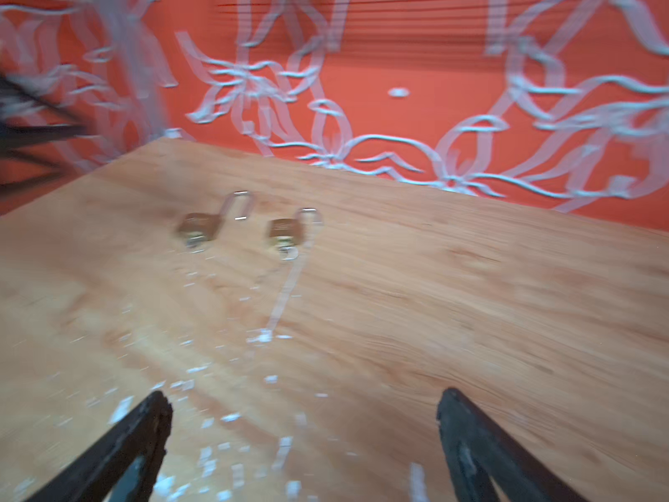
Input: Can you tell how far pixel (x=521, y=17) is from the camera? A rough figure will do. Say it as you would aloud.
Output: thirty-eight centimetres
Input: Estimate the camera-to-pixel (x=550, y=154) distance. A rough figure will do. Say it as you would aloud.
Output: forty-five centimetres
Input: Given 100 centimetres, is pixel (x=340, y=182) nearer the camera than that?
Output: yes
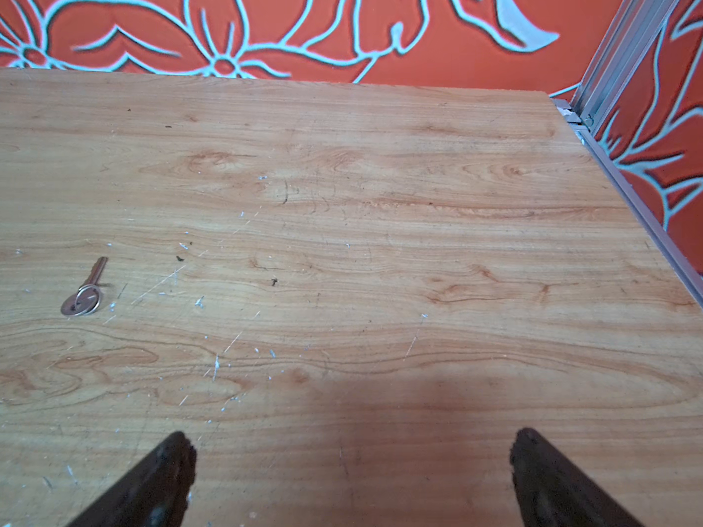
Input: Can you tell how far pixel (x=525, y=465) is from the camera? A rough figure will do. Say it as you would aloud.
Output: nine centimetres
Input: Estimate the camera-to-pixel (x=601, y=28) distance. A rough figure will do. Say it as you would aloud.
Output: thirty-seven centimetres
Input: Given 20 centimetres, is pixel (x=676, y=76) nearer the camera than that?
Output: no
